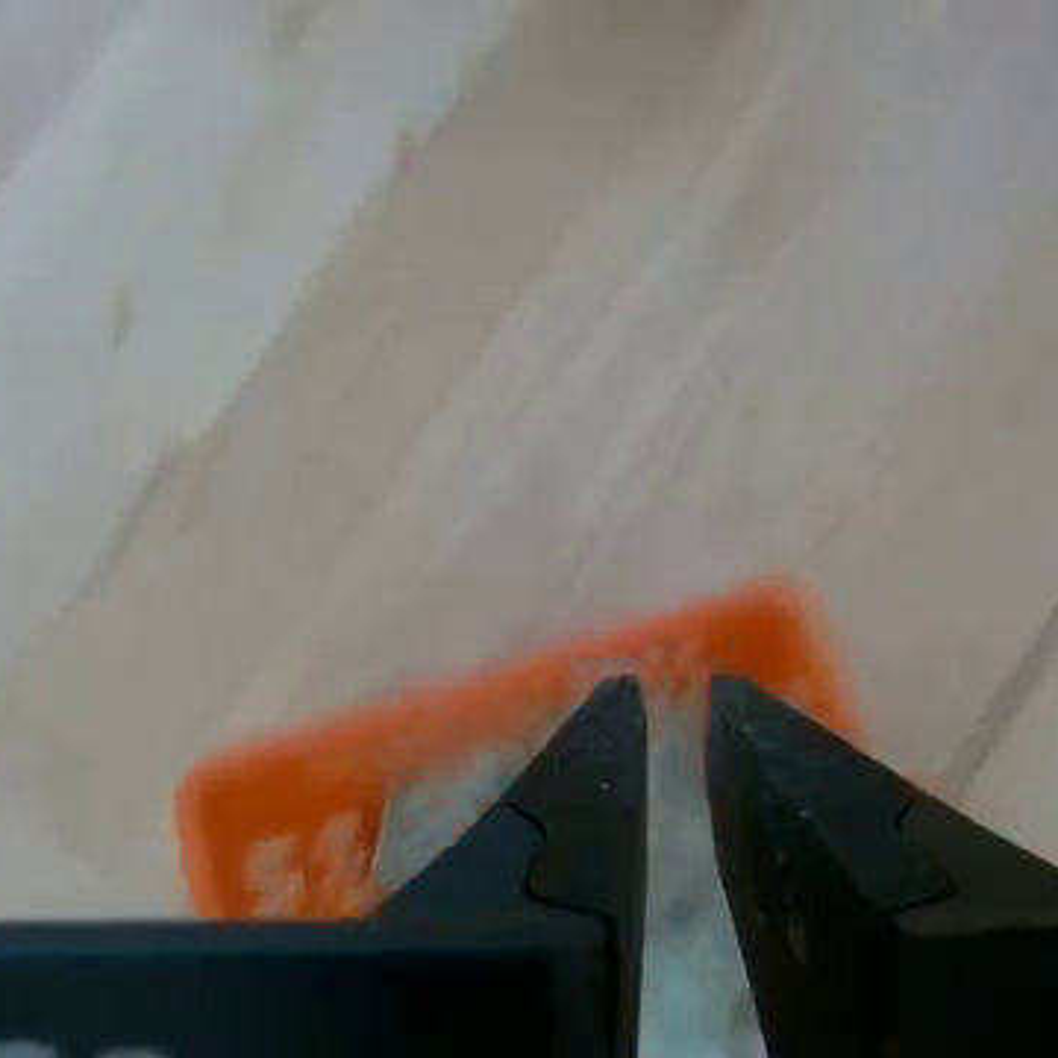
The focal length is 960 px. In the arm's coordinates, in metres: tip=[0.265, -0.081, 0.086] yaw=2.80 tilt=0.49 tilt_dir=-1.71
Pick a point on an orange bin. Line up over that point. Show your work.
Orange bin: pixel (286, 794)
Where the gripper would land: (675, 684)
Offset right in the picture ~ -0.071 m
Offset up in the picture ~ -0.019 m
Picture right, in the arm's axes = (cos(yaw), sin(yaw)) = (cos(2.80), sin(2.80)) = (-0.942, 0.335)
Picture up, in the arm's axes = (-sin(yaw), cos(yaw)) = (-0.335, -0.942)
Move = offset right * picture right + offset up * picture up = -0.071 * (-0.942, 0.335) + (-0.019) * (-0.335, -0.942) = (0.073, -0.006) m
Target = tip + move = (0.265, -0.081) + (0.073, -0.006) = (0.338, -0.087) m
Distance to move = sqrt(0.073**2 + (-0.006)**2) = 0.073 m
Lined up before moving (within 0.02 m)? 0.073 >= 0.02, so no
